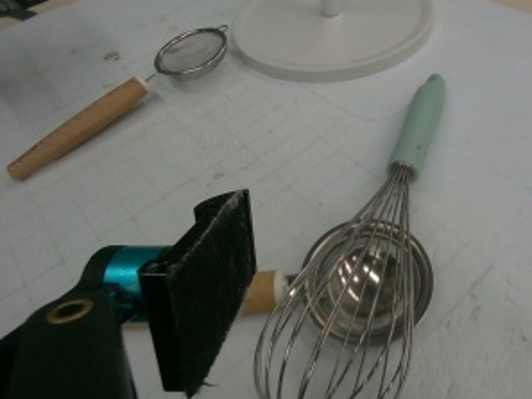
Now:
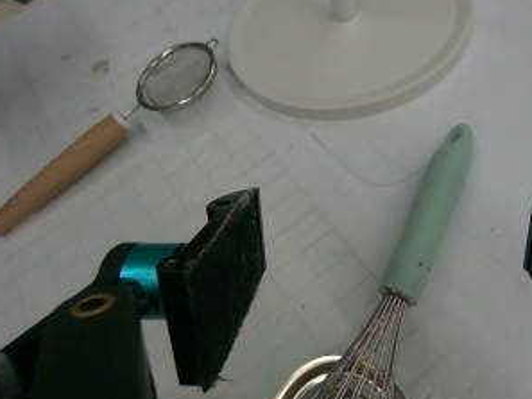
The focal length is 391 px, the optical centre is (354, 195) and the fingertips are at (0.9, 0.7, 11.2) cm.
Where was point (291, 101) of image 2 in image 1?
[293, 67]
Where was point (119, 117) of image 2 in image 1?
[141, 78]
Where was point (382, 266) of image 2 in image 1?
[384, 166]
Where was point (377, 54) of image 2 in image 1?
[361, 36]
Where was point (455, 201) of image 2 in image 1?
[438, 117]
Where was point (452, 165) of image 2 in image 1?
[432, 94]
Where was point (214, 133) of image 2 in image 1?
[225, 96]
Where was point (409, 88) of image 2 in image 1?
[390, 55]
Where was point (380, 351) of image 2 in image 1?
[393, 211]
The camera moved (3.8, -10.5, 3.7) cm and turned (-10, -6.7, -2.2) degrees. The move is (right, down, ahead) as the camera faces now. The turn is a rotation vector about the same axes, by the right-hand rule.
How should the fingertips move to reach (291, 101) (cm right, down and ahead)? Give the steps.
In image 1: (293, 67)
Lens distortion: small
With the camera's turn undone = (293, 67) rotated by (10, 6.7, 2.2) degrees = (343, -14)
Disparity in y = -14 - 101 = -115 px
Pixels from centre = -14 - 195 = -209 px
Depth = (focal length × move down - pixels from centre × move ahead) / disparity = (391 × (-10.5) - (-209) × 3.7) / (-115) = (-4105.5 - (-773.3)) / (-115) = -3332.2 / (-115) = 29.0 cm
Right of the camera = (x - centre x) × depth / focal length = (291 - 354) × 29.0 / 391 = -4.7 cm
Down from the camera = (y - centre y) × depth / focal length = (101 - 195) × 29.0 / 391 = -7.0 cm
Offset = (right, down, depth) - fingertips = (-4.7, -7.0, 29.0) - (0.9, 0.7, 11.2) = (-5.6, -7.7, 17.8) cm
Between the fingers? no
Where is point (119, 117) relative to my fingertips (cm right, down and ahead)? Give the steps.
In image 1: (141, 78)
Lens distortion: small
With the camera's turn undone = (141, 78) rotated by (10, 6.7, 2.2) degrees = (190, 0)
Disparity in y = 0 - 117 = -117 px
Pixels from centre = 0 - 195 = -195 px
Depth = (focal length × move down - pixels from centre × move ahead) / disparity = (391 × (-10.5) - (-195) × 3.7) / (-117) = (-4105.5 - (-721.5)) / (-117) = -3384 / (-117) = 28.9 cm
Right of the camera ≈ -17.6 cm
Down from the camera ≈ -5.9 cm
Offset = (right, down, depth) - fingertips = (-17.6, -5.9, 28.9) - (0.9, 0.7, 11.2) = (-18.5, -6.6, 17.7) cm
Between the fingers? no
